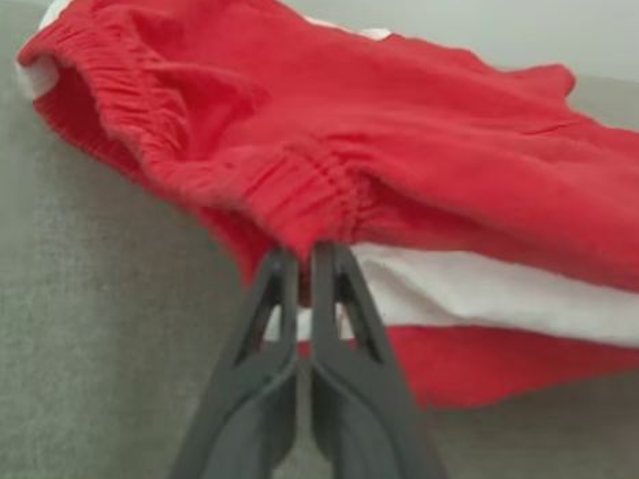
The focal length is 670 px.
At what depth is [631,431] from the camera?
20.2 cm

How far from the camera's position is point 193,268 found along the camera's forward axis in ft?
0.63

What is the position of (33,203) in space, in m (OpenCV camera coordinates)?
(-0.084, -0.011, 0.192)

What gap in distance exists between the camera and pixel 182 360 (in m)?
0.17

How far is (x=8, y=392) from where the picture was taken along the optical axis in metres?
0.15

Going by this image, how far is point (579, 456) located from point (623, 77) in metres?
0.55

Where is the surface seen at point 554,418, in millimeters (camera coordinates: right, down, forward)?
(67, 51, 196)

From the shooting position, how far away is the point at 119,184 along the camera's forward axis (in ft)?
0.69

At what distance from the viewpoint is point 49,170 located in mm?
205

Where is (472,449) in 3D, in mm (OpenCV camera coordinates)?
(40, 55, 179)

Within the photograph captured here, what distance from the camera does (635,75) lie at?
652 mm

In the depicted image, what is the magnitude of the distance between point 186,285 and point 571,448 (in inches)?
4.55

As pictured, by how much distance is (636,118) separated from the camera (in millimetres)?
407

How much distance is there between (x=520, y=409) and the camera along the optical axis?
0.19m
